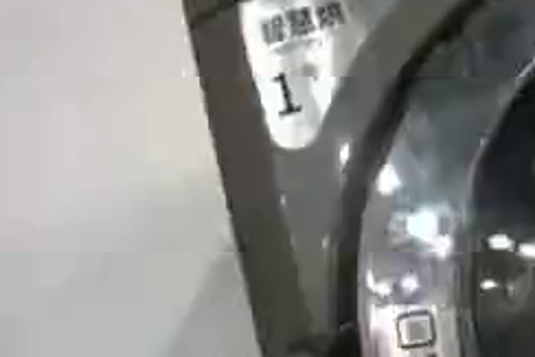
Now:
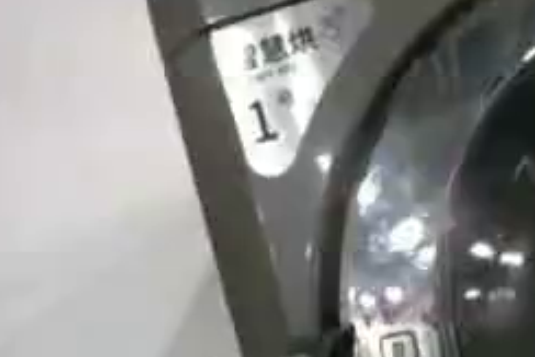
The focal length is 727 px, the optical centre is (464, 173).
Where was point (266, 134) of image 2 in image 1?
[289, 108]
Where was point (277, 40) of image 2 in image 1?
[304, 13]
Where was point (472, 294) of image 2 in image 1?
[490, 285]
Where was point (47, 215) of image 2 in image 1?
[66, 189]
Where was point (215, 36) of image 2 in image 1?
[243, 6]
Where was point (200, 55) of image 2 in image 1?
[227, 25]
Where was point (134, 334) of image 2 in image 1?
[147, 310]
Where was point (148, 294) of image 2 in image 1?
[162, 272]
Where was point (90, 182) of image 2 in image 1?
[110, 158]
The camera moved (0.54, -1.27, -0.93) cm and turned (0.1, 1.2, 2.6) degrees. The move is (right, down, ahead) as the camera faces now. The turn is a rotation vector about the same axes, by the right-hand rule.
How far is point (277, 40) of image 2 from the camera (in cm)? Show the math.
Same point in image 1: (304, 13)
Lens distortion: small
With the camera's turn undone = (304, 13) rotated by (-0.1, -1.2, -2.6) degrees = (281, 21)
Parallax in y = 21 − 40 = -19 px
Pixels from centre = 21 − 173 = -152 px
Depth = (focal length × move down − pixels from centre × move ahead) ÷ parallax = (727 × (-1.27) − (-152) × (-0.93)) ÷ (-19) = (-923.29 − 141.36) ÷ (-19) = -1064.65 ÷ (-19) = 56.0 cm
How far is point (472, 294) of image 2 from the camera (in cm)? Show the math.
Same point in image 1: (490, 285)
Lens distortion: small
With the camera's turn undone = (490, 285) rotated by (-0.1, -1.2, -2.6) degrees = (480, 285)
Parallax in y = 285 − 294 = -9 px, too small to triangulate
Estimated depth ≈ 55.7 cm
